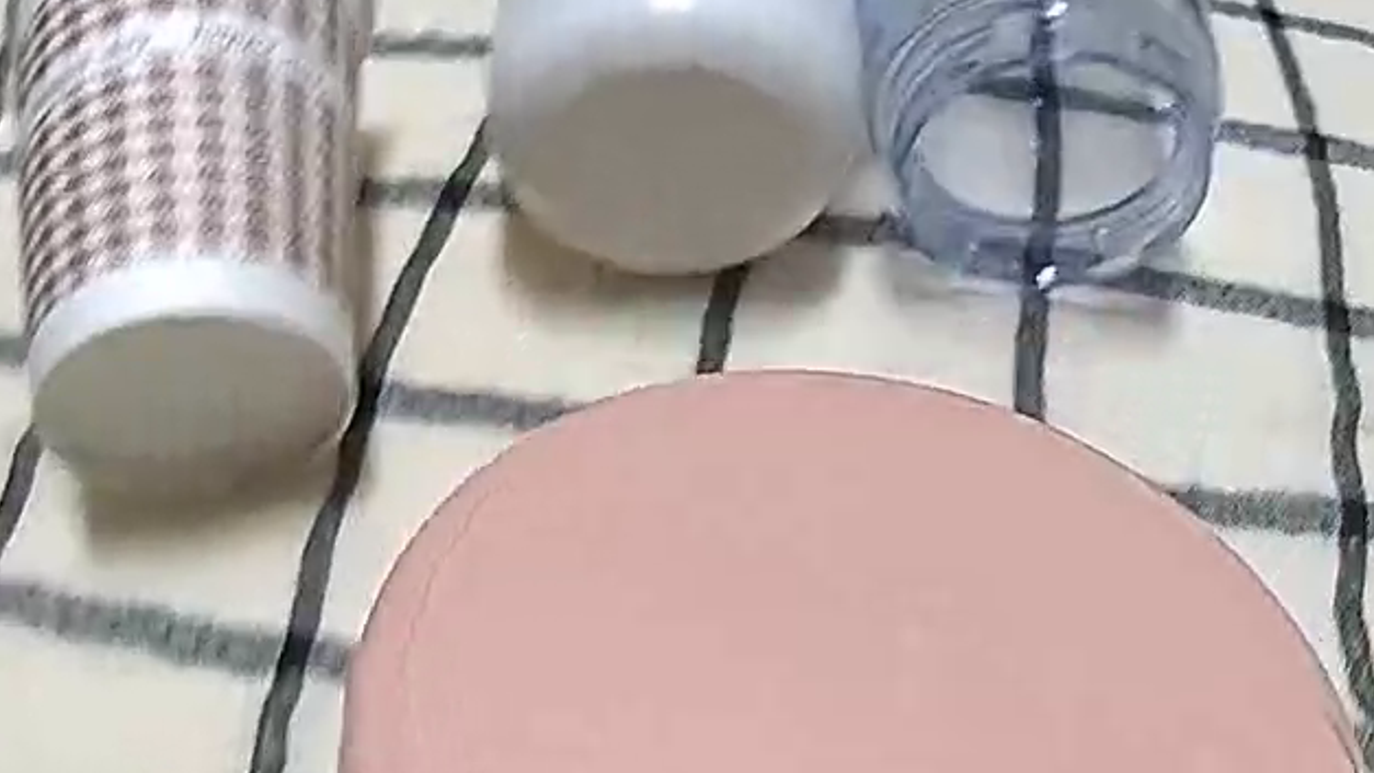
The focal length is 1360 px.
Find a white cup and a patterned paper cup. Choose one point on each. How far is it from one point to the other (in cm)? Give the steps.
White cup: pixel (680, 3), depth ≈ 20.4 cm
Patterned paper cup: pixel (193, 22), depth ≈ 19.4 cm
Gap in the image plane ≈ 7.7 cm
Depth gap = 20.4 − 19.4 = 1.0 cm
Total distance = √(gap in the image plane² + depth gap²) = √(7.7² + 1.0²) = 7.8 cm
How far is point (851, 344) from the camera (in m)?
0.236
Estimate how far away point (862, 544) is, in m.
0.077
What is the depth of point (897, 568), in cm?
7.6
